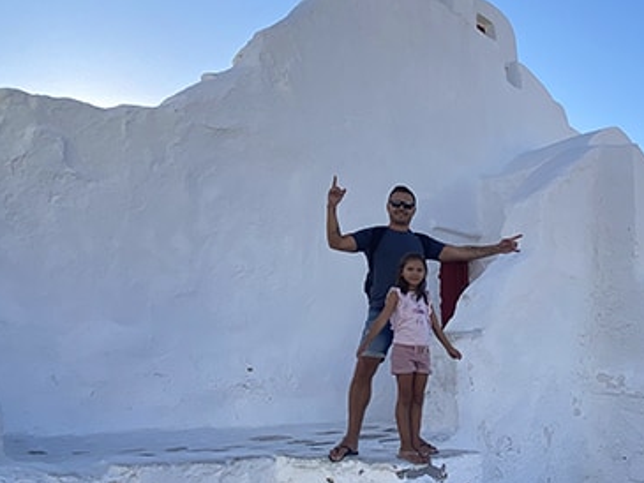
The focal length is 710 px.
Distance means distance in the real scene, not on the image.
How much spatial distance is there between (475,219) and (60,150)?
3807mm

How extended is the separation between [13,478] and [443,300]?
4456mm

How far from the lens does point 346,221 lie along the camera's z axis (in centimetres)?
634

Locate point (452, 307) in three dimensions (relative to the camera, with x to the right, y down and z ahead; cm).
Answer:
(131, 66, 696)

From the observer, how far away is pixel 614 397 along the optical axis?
18.4ft

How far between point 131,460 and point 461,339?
2.32 m

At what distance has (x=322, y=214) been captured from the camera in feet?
19.9

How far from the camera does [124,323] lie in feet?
17.1

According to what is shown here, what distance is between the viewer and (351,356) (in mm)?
5956

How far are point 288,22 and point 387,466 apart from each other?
4.11m

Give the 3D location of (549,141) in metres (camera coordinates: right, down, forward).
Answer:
(2.99, -1.31, 9.06)

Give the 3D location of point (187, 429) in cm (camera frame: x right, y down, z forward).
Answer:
(-91, 133, 517)

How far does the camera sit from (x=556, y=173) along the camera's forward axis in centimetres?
609

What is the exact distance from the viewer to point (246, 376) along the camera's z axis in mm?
5494

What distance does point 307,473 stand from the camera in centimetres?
371

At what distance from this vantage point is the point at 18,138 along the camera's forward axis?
5.18 meters
